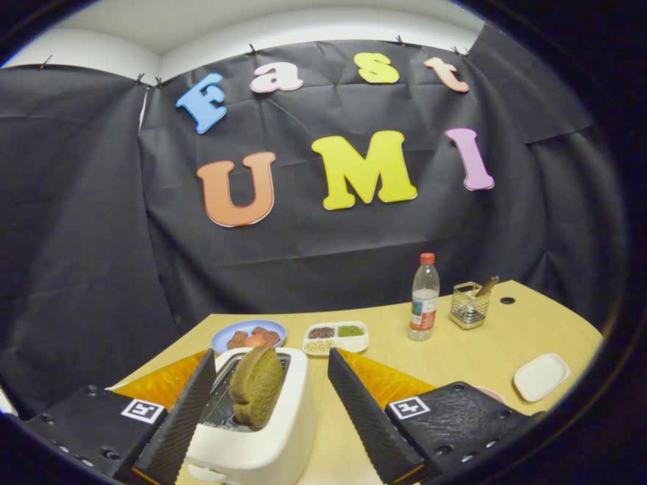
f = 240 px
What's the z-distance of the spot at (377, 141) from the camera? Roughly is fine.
81 centimeters.
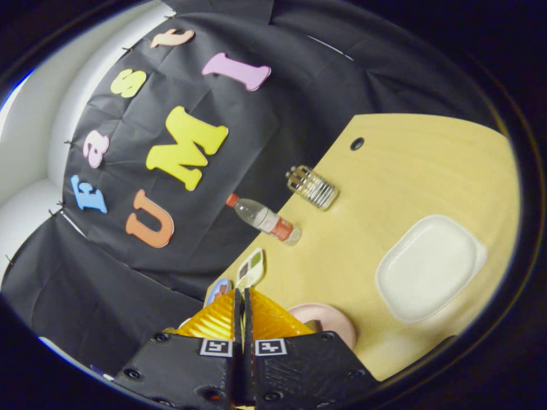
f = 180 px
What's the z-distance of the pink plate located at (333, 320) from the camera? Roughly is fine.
22 centimeters.
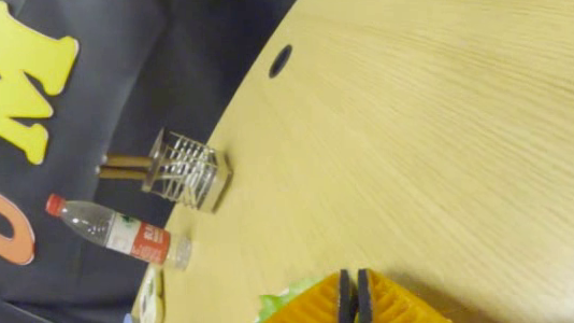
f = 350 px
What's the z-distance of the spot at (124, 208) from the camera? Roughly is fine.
81 centimeters.
